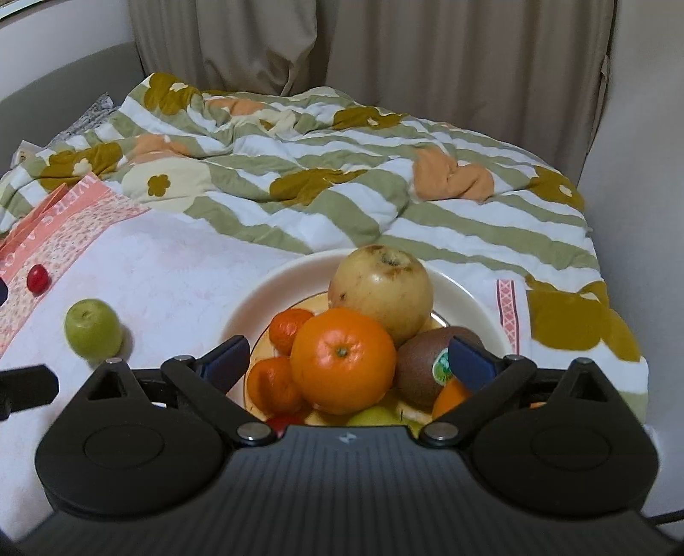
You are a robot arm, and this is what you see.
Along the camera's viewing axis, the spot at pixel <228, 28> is 0.99 m out.
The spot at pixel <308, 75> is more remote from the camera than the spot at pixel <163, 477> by 1.12 m.
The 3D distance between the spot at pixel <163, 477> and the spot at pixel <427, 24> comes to 1.29 m.
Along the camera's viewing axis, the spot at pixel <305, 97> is 1.08 m out.
